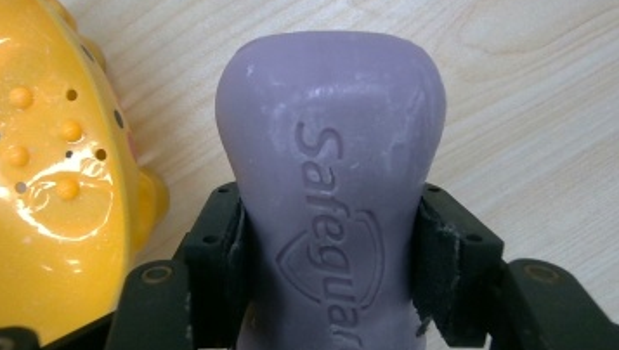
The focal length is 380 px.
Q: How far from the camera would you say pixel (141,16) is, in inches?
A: Estimated at 6.1 inches.
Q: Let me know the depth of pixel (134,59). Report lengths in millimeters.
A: About 156 millimeters from the camera.
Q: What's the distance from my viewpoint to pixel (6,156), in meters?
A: Around 0.130 meters.
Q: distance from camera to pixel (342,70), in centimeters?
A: Its depth is about 7.1 centimeters.
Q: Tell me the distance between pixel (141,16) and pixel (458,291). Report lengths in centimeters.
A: About 15.7 centimeters.
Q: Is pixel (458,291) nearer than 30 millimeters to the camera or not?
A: nope
